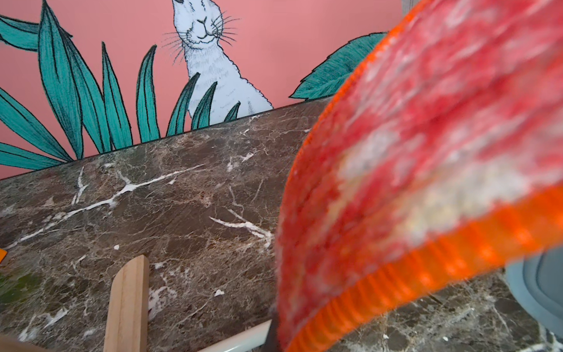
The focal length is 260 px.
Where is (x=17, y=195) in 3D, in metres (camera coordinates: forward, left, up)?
(0.373, 0.360, -0.025)

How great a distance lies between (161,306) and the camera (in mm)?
251

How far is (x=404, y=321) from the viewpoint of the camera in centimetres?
21.4

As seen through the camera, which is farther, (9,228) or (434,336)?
(9,228)

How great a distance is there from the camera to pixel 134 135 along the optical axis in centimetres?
44.1

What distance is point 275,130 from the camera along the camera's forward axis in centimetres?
39.8

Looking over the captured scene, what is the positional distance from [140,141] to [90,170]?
0.09 metres

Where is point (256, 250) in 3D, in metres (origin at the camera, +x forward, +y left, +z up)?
(0.274, 0.025, -0.073)

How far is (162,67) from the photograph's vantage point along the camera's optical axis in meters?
0.39

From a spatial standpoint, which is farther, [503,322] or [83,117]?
[83,117]

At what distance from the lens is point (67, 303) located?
264mm

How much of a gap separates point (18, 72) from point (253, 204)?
0.34 meters

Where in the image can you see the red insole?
(450, 133)

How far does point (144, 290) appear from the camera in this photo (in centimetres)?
25.6

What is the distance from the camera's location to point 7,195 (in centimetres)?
37.5

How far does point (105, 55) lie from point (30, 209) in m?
0.21

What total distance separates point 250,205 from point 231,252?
5.8cm

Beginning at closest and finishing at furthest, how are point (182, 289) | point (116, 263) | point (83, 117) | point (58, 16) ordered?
point (182, 289), point (116, 263), point (58, 16), point (83, 117)
